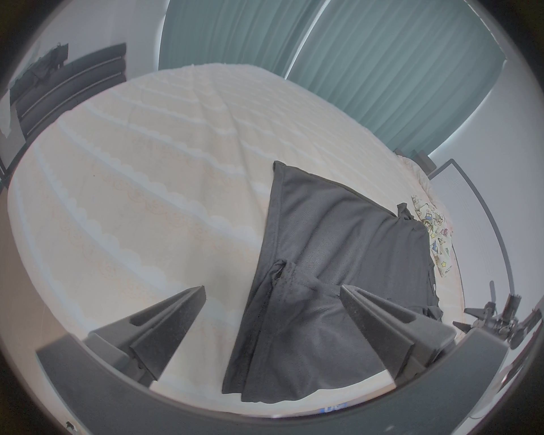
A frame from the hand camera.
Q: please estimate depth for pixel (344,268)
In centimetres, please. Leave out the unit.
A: 17.5
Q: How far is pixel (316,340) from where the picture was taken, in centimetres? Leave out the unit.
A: 11.8
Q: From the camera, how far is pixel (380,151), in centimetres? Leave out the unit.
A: 73.0
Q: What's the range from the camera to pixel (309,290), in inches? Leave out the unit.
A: 5.7
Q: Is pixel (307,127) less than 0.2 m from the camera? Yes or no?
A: No.
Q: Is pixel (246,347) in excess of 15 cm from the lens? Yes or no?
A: No.
